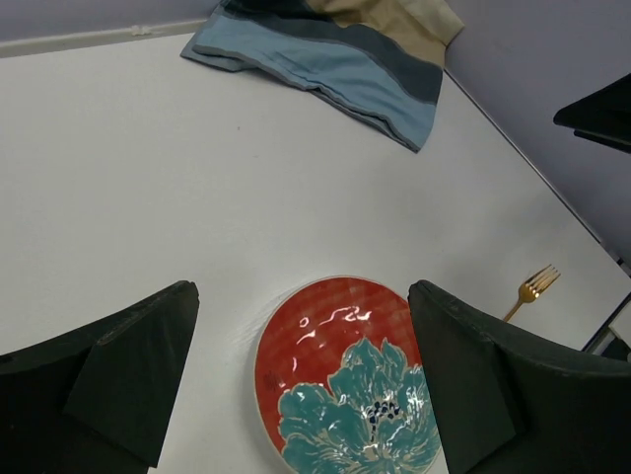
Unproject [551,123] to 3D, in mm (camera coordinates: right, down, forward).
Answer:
(418, -213, 685)

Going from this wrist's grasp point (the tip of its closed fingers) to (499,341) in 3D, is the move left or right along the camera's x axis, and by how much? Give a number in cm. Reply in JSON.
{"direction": "right", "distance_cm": 4.5}

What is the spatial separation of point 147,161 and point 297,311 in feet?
0.817

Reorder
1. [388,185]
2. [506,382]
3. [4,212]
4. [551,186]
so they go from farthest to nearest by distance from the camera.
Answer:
[551,186] → [388,185] → [4,212] → [506,382]

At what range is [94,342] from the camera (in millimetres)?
85

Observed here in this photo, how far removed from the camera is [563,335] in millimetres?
528

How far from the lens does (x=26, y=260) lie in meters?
0.362

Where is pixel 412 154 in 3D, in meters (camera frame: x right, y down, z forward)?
(0.149, -0.139, 0.607)

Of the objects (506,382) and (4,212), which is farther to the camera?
(4,212)

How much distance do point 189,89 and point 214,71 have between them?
53 millimetres

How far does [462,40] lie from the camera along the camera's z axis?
0.755 m

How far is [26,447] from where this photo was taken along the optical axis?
0.216 feet

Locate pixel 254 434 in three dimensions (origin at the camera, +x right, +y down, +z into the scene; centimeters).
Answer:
(-5.9, 18.0, 35.9)

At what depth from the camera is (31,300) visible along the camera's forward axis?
13.73 inches

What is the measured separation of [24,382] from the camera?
2.47 inches

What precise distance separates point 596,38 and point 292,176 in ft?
1.720

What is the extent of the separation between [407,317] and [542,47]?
544mm

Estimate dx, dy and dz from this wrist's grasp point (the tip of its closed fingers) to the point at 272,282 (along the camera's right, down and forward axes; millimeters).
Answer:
(-45, 28, 281)

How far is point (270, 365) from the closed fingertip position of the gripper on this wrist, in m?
0.249

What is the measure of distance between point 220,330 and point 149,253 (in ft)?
0.361

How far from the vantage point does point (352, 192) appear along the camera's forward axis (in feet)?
1.730

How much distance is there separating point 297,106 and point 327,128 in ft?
0.185

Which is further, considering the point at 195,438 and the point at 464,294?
the point at 464,294

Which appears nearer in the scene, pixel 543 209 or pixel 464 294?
pixel 464 294

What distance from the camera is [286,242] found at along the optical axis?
1.505 feet

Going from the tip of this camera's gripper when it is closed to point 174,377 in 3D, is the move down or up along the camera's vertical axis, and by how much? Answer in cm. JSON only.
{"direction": "down", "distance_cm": 2.8}

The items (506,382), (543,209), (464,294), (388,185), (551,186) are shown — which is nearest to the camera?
(506,382)
